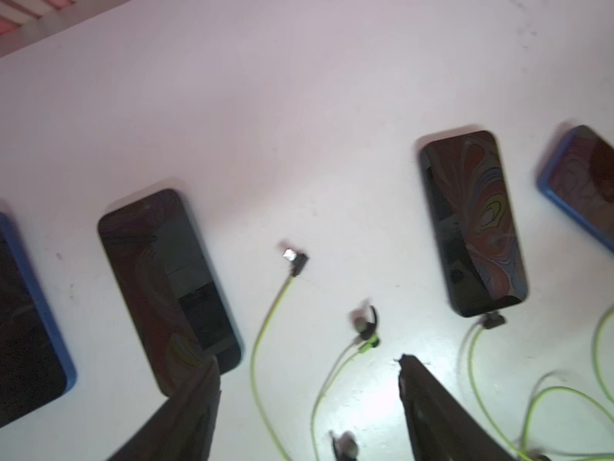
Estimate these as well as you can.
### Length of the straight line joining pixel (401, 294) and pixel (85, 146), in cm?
About 29.3 cm

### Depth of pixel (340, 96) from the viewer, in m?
About 0.231 m

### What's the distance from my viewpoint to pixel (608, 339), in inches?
About 9.3 in

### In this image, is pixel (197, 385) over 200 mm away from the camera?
No

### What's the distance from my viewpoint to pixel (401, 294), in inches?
About 8.9 in

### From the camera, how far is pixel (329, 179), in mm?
About 227 mm

